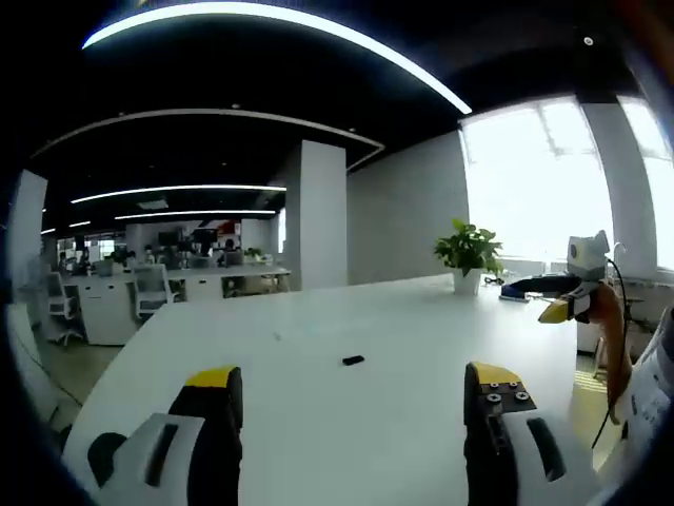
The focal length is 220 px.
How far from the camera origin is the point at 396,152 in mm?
3239

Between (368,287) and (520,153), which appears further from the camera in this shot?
(520,153)

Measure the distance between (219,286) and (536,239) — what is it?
3.390 meters

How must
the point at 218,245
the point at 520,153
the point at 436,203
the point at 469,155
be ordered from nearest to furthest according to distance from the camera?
1. the point at 520,153
2. the point at 469,155
3. the point at 436,203
4. the point at 218,245

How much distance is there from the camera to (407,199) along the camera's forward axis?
3.133 m

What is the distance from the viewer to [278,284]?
3339 mm

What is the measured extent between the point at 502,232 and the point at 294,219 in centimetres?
278.1

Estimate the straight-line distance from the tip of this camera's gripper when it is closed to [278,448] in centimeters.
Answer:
18.5

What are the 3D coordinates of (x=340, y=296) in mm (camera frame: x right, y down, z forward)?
(-33, 146, 1029)

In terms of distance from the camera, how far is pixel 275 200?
16.281ft

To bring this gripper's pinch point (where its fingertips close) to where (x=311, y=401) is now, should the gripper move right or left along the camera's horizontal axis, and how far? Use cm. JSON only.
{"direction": "left", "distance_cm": 5.2}

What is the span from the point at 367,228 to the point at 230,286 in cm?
250.0

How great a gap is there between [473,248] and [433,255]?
6.313ft

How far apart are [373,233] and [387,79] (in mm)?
2481

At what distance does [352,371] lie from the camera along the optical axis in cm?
37.5

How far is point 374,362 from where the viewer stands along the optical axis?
0.410m

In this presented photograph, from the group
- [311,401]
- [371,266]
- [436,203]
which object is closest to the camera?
[311,401]

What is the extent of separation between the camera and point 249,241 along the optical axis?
15.575 ft

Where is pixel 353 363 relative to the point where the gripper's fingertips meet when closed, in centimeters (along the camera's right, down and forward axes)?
(1.3, 13.9, 28.1)

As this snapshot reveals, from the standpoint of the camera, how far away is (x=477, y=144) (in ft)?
6.949

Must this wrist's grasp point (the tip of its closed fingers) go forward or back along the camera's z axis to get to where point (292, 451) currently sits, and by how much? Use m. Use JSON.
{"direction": "forward", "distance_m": 0.056}

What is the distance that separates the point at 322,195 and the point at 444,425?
10.684 ft

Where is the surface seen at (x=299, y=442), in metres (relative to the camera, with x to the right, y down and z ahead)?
(-0.056, 0.207, 0.197)

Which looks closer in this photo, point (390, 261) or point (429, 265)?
point (429, 265)

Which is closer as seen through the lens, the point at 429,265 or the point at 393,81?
the point at 393,81

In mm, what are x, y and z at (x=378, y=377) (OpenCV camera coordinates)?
(54, 196, 351)

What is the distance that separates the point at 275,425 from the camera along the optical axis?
8.77 inches
